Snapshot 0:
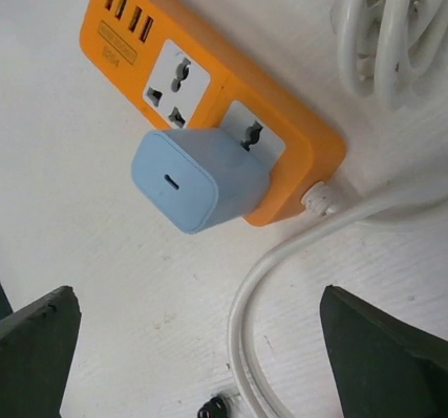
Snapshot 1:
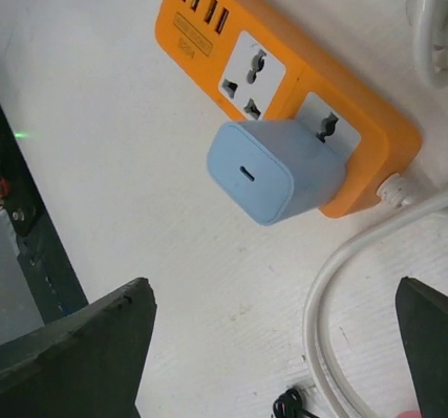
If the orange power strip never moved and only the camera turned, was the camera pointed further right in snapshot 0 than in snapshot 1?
yes

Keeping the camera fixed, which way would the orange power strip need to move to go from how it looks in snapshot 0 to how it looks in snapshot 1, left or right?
right

